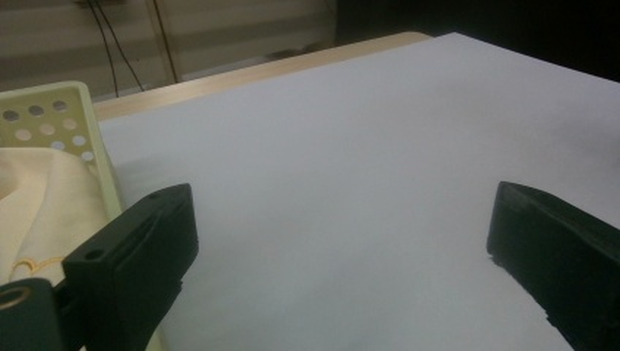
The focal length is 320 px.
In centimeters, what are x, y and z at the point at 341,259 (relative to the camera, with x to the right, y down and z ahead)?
(2.2, 5.9, 22.5)

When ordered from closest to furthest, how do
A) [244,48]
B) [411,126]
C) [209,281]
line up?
[209,281] < [411,126] < [244,48]

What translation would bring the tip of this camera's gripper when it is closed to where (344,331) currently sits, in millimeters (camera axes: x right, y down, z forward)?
(11, 84, 73)

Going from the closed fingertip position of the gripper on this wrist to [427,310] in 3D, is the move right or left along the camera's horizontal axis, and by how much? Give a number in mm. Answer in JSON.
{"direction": "right", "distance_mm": 64}

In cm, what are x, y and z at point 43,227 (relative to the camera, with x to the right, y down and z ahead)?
(-13.0, 2.5, 15.4)

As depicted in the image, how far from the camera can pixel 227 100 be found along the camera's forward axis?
40.0 cm

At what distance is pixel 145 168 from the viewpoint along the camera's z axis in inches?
11.69

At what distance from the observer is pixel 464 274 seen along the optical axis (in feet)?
0.71

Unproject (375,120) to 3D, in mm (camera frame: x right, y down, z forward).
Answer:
(75, -64, 370)

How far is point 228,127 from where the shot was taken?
1.151 ft

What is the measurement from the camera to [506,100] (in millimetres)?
415

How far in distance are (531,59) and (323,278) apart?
54.3 cm

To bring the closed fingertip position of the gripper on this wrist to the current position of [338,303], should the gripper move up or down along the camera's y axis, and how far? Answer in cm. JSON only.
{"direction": "down", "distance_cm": 7.3}

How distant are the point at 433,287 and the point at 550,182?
0.585 ft

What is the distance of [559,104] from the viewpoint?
408 mm

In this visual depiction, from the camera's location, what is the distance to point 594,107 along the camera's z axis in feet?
1.32

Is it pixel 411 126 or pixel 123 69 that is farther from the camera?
pixel 123 69

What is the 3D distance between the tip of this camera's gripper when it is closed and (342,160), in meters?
0.20

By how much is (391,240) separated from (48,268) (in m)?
0.20

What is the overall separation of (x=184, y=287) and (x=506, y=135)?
354mm

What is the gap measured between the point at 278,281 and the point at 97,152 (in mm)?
133

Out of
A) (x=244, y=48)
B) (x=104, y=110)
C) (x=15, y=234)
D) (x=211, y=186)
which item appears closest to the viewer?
(x=15, y=234)

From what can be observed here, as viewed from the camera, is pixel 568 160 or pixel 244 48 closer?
pixel 568 160

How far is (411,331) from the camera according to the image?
187 millimetres

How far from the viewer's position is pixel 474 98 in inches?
16.40

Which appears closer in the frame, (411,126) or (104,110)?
(411,126)

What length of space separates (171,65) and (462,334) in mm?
1512
